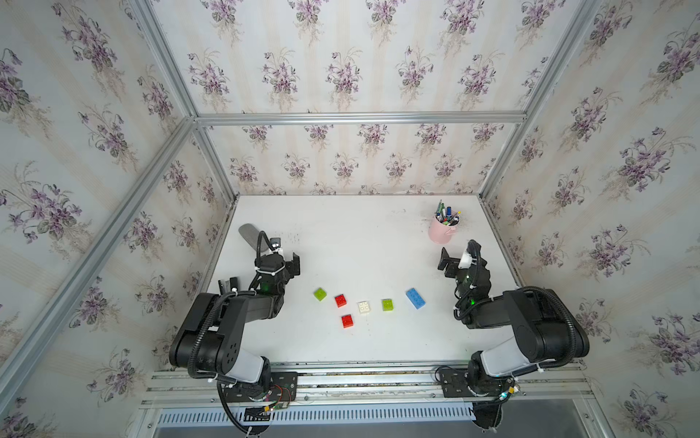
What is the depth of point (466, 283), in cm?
72.5
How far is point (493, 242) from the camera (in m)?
1.071
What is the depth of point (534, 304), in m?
0.528
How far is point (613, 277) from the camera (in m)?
0.692
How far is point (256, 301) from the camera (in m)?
0.598
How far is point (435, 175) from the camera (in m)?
1.200
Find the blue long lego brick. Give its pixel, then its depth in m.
(417, 301), 0.895 m
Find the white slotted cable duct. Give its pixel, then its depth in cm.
(162, 419), 69.3 cm
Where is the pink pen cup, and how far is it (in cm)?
(439, 232), 99.1 cm
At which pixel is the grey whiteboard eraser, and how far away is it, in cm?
(248, 231), 104.7 cm
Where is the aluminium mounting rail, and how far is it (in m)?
(169, 385), 0.751 m
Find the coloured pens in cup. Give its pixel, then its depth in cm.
(444, 214), 102.7 cm
